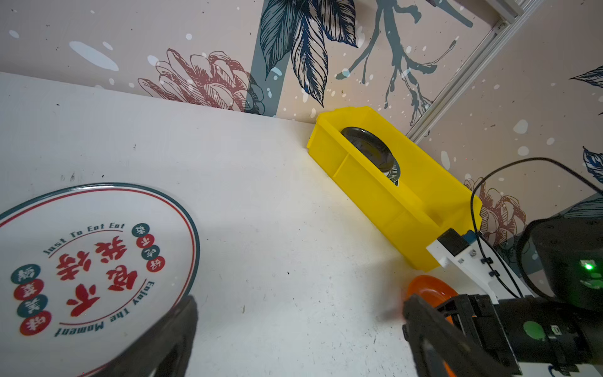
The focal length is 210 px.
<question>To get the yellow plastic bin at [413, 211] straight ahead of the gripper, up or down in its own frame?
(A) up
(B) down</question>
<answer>(B) down</answer>
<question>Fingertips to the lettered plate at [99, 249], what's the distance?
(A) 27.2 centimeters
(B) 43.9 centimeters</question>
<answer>(A) 27.2 centimeters</answer>
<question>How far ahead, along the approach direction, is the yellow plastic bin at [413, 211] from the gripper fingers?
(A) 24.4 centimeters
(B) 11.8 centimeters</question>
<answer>(A) 24.4 centimeters</answer>
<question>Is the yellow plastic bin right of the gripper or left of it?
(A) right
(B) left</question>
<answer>(A) right</answer>
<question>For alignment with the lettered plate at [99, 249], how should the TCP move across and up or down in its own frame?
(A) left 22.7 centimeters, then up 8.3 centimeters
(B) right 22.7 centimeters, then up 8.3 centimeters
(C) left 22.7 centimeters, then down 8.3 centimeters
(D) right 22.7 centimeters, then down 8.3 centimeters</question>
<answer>(C) left 22.7 centimeters, then down 8.3 centimeters</answer>
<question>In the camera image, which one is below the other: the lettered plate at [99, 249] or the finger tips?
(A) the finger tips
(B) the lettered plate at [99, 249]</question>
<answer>(A) the finger tips</answer>
